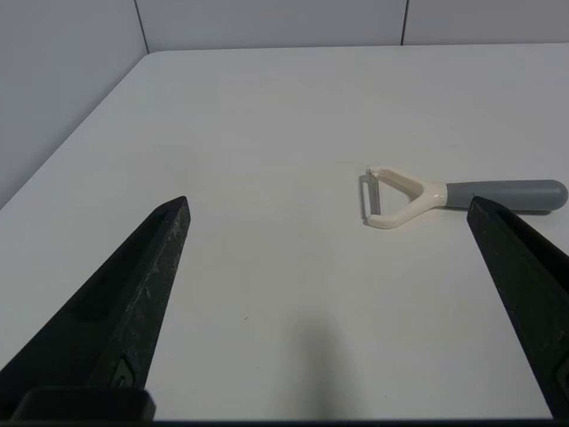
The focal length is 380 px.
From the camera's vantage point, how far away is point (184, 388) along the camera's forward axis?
21.2 cm

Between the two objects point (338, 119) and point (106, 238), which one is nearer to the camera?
point (106, 238)

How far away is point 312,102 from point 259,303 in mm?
284

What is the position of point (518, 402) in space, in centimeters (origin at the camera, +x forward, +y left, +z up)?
(19.3, -12.2, -9.8)

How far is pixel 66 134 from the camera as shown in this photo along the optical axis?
446 mm

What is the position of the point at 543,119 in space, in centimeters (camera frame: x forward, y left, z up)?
(39.6, -27.6, 10.0)

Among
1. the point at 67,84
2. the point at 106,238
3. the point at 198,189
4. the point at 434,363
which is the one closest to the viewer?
the point at 434,363

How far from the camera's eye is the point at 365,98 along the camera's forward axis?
1.503 ft

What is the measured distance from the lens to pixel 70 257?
0.957ft

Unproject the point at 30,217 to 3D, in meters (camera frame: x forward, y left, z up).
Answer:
(0.330, 0.216, -0.003)

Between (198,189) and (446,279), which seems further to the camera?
(198,189)

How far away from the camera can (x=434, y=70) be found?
506 millimetres

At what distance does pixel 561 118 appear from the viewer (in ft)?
1.30

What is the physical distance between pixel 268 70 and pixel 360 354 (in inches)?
16.80

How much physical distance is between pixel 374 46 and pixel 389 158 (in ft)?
1.00

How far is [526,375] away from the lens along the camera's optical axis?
202mm

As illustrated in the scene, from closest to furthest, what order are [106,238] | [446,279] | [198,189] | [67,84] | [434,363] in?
[434,363] → [446,279] → [106,238] → [198,189] → [67,84]

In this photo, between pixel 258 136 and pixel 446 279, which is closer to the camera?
pixel 446 279

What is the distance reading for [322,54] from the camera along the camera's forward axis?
0.57 m

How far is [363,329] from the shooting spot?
231 millimetres

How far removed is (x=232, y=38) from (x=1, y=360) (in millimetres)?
527

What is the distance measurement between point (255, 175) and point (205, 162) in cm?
5.6

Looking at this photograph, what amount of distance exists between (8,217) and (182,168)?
15.2cm
